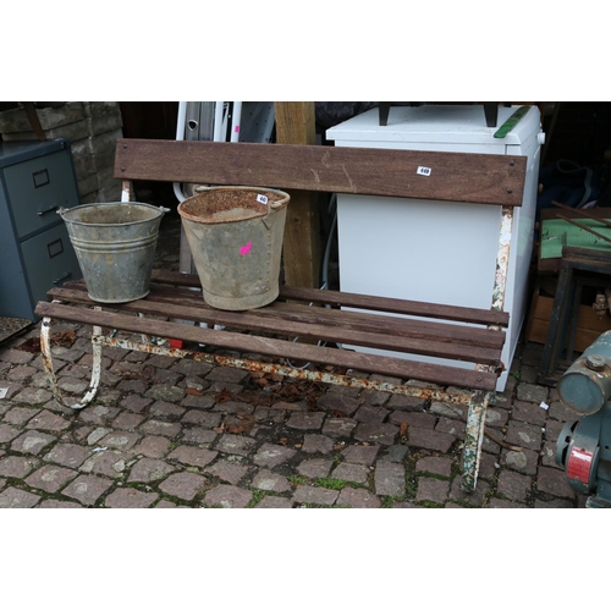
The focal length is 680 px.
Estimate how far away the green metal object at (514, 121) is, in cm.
311.3
